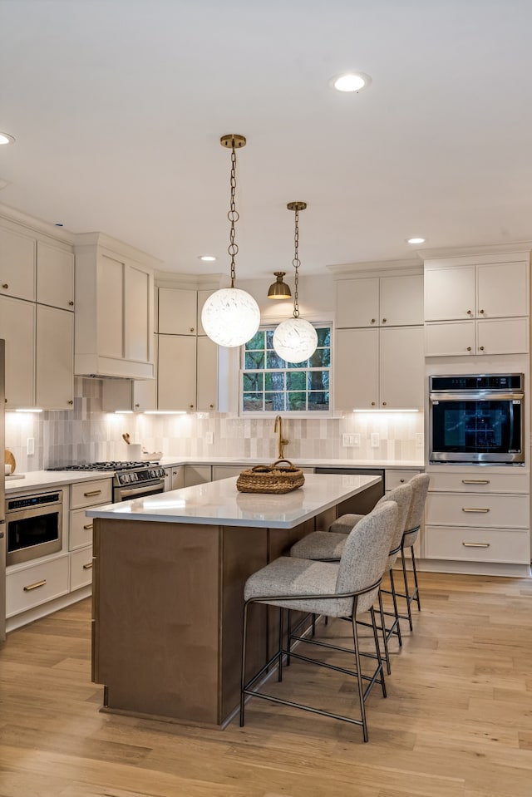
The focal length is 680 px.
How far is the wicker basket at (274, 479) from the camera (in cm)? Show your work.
Edges: (237, 478), (304, 478)
Actual span ~ 35.3 cm
Span in the image = 304 - 237 = 67 px
Distance = focal length * actual span / span in the image = 680 * 35.3 / 67 = 358.3 cm
